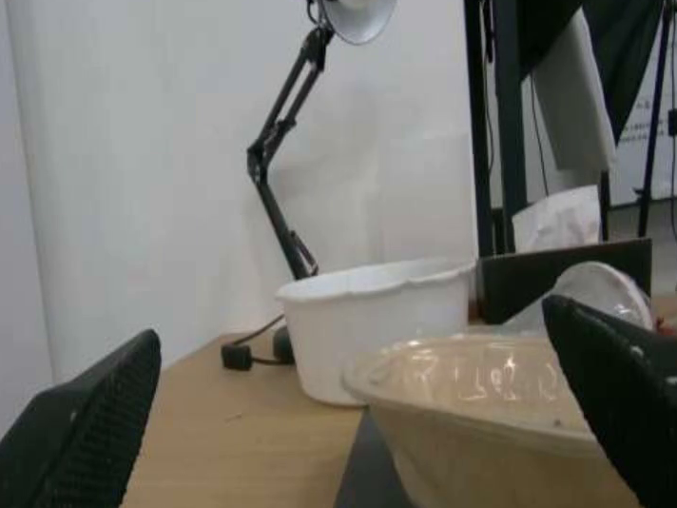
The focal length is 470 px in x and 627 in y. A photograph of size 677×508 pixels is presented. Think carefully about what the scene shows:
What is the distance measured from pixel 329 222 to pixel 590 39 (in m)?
0.845

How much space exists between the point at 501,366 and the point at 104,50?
0.896 metres

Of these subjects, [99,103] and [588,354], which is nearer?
[588,354]

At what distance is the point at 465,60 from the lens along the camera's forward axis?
31.24 inches

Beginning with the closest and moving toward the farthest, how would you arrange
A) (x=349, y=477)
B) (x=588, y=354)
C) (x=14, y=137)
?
(x=588, y=354) < (x=349, y=477) < (x=14, y=137)

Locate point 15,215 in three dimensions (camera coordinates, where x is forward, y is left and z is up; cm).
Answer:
(87.7, 64.0, 5.8)

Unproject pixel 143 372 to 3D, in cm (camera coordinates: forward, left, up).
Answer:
(10.4, 4.5, -2.1)

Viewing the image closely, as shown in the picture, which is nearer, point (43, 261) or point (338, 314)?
point (338, 314)

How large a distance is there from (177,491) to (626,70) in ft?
4.487

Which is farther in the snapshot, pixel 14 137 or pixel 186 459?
pixel 14 137

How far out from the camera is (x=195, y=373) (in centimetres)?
66.9

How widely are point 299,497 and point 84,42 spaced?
0.885m

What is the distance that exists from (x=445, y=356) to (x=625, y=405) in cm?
25.5

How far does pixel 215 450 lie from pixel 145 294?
0.587 metres

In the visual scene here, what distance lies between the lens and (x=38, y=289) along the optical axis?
0.910 m

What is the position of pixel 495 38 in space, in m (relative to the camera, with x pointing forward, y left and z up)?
(0.901, -0.292, 0.300)

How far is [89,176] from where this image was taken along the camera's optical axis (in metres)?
0.926

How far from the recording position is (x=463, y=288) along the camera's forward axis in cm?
46.3

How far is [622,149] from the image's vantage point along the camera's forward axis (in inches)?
93.69

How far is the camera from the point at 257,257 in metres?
0.878

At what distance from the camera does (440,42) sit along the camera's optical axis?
800 mm

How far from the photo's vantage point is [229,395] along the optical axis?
1.822ft

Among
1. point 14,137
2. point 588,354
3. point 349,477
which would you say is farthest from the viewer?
point 14,137
